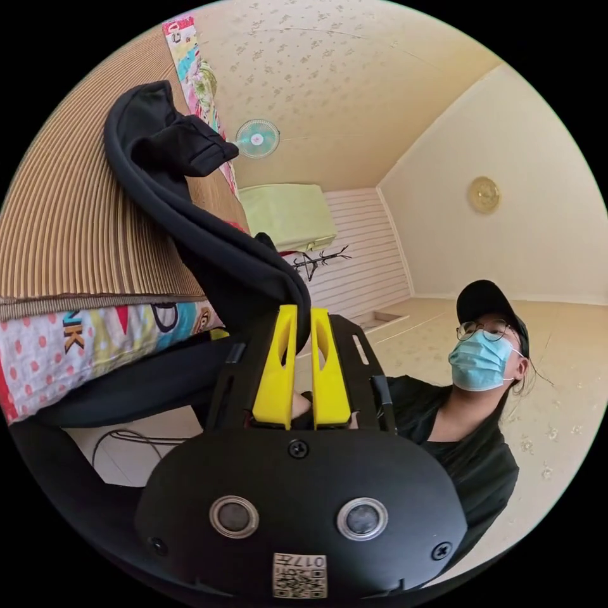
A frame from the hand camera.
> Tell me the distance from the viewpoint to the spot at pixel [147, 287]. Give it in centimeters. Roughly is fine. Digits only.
21
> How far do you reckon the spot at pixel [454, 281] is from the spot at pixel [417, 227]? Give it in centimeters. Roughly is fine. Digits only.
98
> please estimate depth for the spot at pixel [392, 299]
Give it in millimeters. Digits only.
2801
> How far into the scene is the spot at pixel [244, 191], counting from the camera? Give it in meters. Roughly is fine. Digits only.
1.95
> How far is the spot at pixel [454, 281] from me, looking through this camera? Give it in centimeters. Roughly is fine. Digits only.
190
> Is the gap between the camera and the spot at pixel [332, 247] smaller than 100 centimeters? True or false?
false
